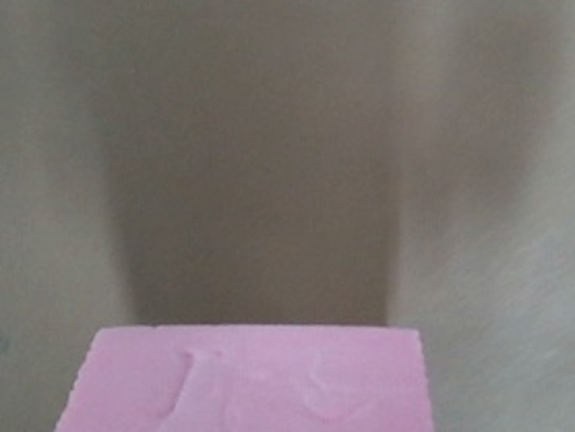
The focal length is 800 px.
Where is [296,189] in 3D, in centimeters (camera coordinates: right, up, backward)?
(0.2, 0.6, -19.0)

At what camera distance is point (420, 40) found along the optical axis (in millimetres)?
174

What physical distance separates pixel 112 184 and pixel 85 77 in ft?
0.088

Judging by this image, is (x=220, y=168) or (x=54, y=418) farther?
(x=54, y=418)

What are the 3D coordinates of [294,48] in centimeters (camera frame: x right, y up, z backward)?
(0.2, 3.7, -17.9)

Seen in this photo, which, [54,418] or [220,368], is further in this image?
[54,418]

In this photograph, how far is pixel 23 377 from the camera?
0.731 feet

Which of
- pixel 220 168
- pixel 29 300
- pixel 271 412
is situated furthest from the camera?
pixel 29 300

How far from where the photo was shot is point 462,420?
20.3cm

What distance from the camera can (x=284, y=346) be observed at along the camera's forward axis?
147 mm

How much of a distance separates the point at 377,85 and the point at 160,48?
50 mm

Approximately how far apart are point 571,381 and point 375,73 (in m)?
0.089

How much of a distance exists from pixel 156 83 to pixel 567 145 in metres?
0.094

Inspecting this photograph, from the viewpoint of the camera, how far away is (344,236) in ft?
0.630

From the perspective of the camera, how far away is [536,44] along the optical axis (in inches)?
6.68

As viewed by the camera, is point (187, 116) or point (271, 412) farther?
point (187, 116)

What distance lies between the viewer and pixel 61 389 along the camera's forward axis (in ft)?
0.728

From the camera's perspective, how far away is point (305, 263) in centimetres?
19.6

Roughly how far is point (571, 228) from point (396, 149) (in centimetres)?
4.4

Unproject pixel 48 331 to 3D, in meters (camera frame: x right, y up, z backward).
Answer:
(-0.064, -0.031, -0.216)

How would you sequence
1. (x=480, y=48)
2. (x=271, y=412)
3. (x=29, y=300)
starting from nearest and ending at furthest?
(x=271, y=412)
(x=480, y=48)
(x=29, y=300)

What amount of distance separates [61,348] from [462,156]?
118mm

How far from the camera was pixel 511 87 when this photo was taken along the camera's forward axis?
0.569 feet
